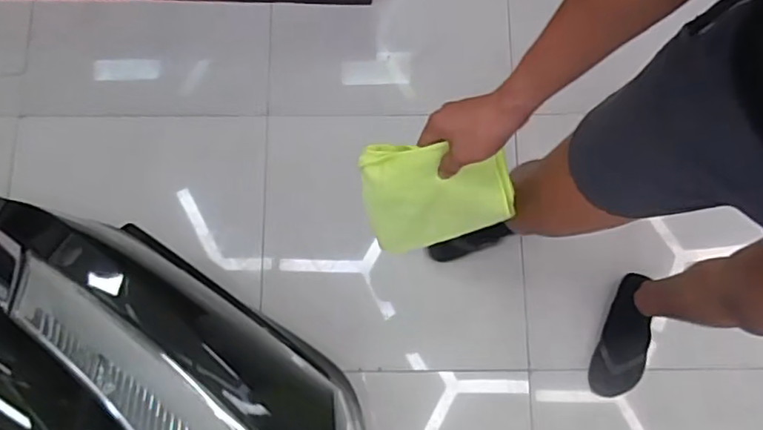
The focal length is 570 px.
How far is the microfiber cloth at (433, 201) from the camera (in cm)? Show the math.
Edges: (362, 196), (514, 196)
Actual size: about 19.2 cm
Size in pixels = 514 - 362 = 152 px
Depth = focal length * actual size / size in pixels = 570 * 19.2 / 152 = 72.0 cm
